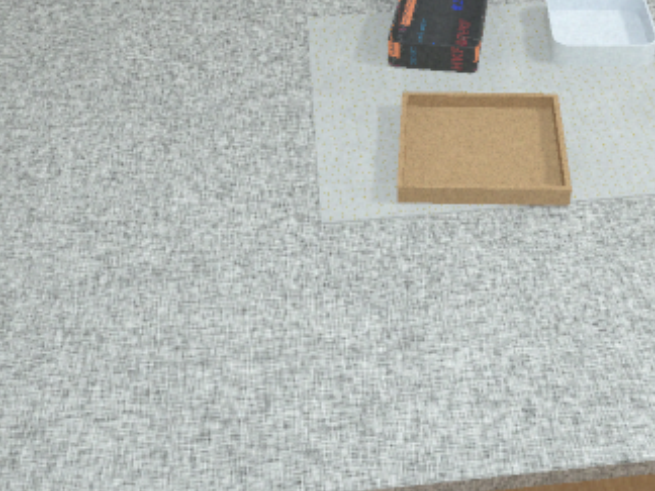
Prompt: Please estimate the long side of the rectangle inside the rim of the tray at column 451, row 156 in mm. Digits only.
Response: 167

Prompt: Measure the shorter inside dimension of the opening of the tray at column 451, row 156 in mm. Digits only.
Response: 149

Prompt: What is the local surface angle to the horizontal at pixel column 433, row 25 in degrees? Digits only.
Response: 0

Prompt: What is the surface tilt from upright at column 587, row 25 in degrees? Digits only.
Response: 90

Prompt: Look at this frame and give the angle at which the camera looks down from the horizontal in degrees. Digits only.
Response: 46

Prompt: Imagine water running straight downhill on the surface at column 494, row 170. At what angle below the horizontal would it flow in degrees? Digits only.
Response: 0

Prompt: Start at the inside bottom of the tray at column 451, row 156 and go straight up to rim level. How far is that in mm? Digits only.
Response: 17

